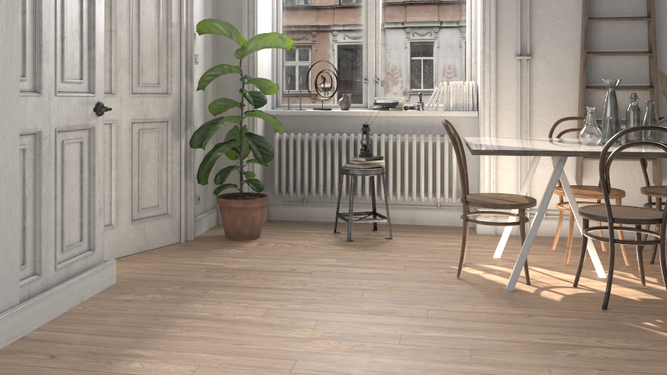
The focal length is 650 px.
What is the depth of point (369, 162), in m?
4.978
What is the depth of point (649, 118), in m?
3.839
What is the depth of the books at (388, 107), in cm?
550.9
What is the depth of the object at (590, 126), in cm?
375.6
